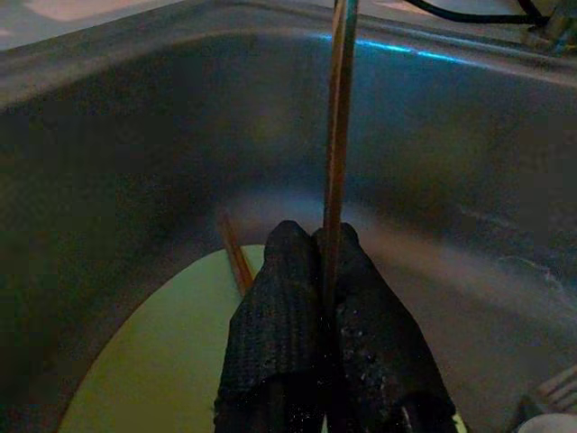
[request] Need depth of the spot at (184, 53) from the camera. [cm]
[reply] 23 centimeters
[request] delta depth the spot at (471, 97) vs the spot at (346, 369), in cm?
[reply] 18 centimeters
[request] If I'm looking through this camera, how far away is the spot at (94, 218), in cm?
[reply] 20 centimeters
[request] Distance of the spot at (230, 25) from the lens, in cm?
[reply] 25 centimeters
[request] Along the viewing direction, how far away is the spot at (233, 284), in cm?
[reply] 26 centimeters
[request] I want to know how far the spot at (553, 78) is from the camera. [cm]
[reply] 21 centimeters
